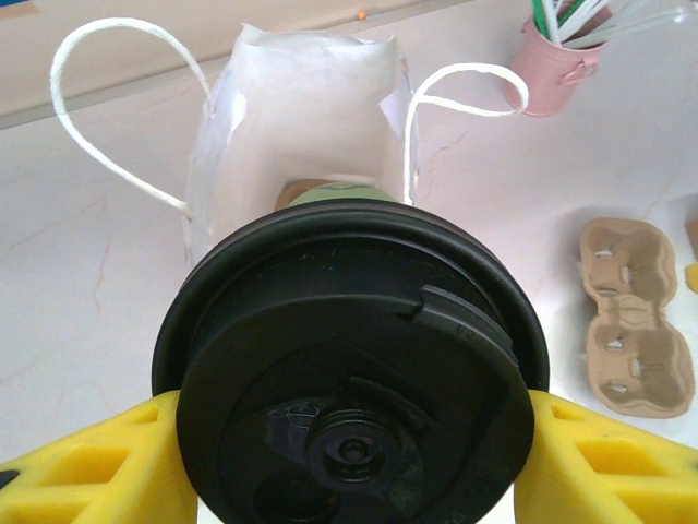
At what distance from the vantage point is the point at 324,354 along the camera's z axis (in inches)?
2.94

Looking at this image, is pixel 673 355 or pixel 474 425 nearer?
pixel 474 425

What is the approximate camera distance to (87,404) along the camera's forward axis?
473 millimetres

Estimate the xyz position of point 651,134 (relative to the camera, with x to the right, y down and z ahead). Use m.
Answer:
(0.406, -0.170, 0.571)

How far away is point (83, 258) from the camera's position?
1.738ft

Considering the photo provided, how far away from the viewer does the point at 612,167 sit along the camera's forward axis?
556 mm

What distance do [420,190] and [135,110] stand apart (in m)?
0.413

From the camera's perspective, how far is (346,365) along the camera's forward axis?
76 millimetres

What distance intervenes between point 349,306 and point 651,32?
0.792 m

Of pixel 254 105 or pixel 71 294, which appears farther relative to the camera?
pixel 71 294

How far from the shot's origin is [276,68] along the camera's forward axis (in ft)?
1.079

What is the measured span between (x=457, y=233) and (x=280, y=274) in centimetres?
3.6

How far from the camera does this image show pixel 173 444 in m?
0.080

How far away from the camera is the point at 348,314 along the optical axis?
7.2 cm

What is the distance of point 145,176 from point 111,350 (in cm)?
22.8

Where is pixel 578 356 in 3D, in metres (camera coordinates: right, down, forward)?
(0.258, 0.107, 0.480)

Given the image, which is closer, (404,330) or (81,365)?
(404,330)

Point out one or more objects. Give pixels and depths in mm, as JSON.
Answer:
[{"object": "takeout coffee", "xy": [349, 360], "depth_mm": 75}]
